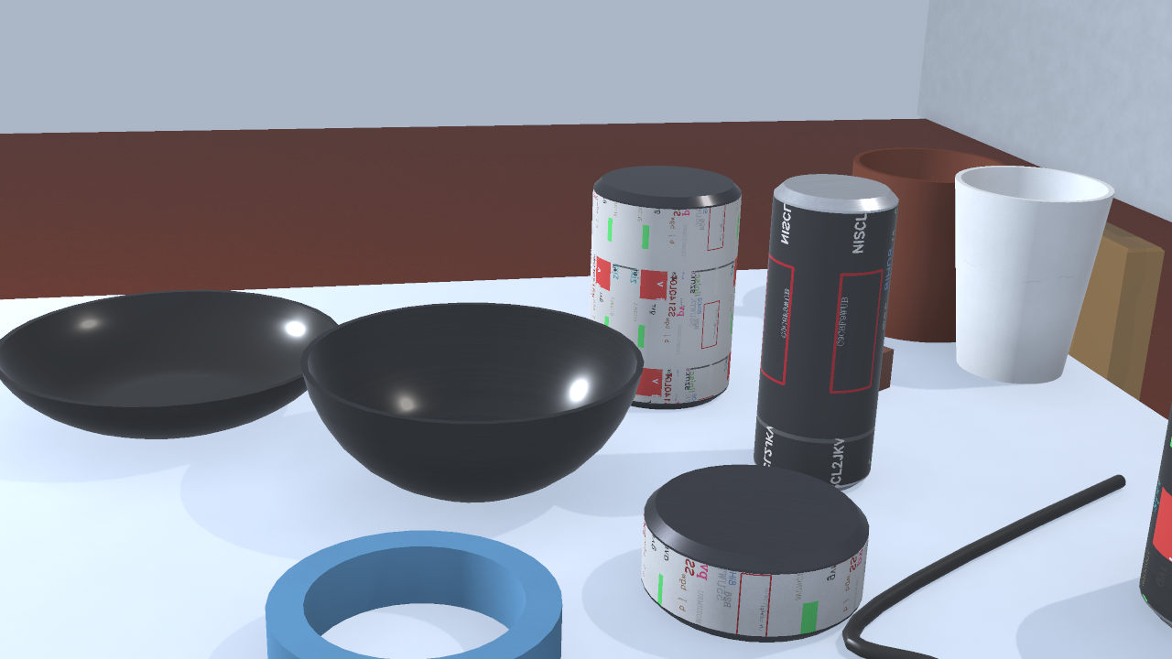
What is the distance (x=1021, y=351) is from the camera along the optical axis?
2.503 feet

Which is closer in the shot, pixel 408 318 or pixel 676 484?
pixel 676 484

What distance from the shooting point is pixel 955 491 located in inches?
25.32

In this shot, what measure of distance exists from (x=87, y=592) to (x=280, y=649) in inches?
4.49

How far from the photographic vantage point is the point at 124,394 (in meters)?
0.71

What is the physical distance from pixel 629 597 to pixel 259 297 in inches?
12.34

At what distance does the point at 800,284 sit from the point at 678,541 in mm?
141

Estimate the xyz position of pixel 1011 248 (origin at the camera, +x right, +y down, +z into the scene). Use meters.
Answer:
(0.219, -0.042, 0.741)

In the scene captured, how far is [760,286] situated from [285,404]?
36.0 centimetres

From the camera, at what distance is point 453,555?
0.53m

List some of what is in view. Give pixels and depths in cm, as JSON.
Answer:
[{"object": "can", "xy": [668, 276], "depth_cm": 69.5}]

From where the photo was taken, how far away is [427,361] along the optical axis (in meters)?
0.69

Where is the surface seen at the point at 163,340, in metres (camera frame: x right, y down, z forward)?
(-0.223, 0.006, 0.757)

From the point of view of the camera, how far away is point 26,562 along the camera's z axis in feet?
1.83

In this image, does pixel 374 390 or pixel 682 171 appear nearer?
pixel 374 390

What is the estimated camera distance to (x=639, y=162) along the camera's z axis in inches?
187.48

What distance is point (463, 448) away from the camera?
567mm
